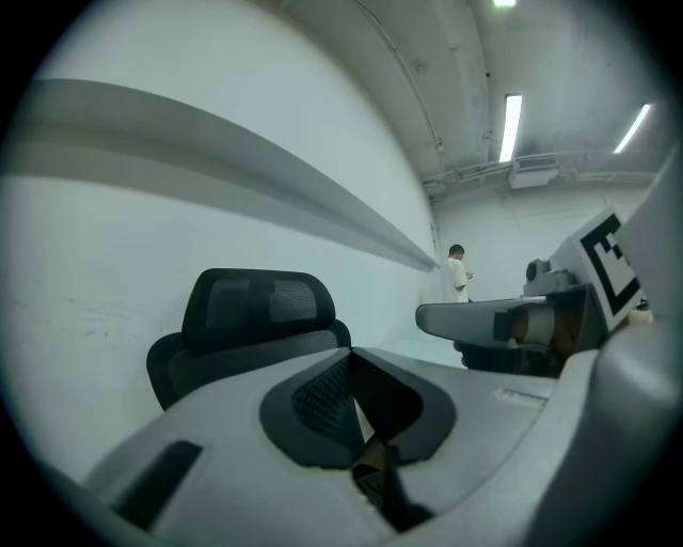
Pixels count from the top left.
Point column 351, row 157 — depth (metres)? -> Roughly 0.678 m.
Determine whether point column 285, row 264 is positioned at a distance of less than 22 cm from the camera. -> no
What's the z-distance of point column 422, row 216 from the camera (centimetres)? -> Point column 422, row 216 sits about 200.8 cm away.
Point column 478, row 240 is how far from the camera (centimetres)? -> Roughly 283.4 cm.
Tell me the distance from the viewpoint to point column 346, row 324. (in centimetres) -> Approximately 76.7 cm.
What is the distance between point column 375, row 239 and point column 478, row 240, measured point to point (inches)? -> 124.9 in
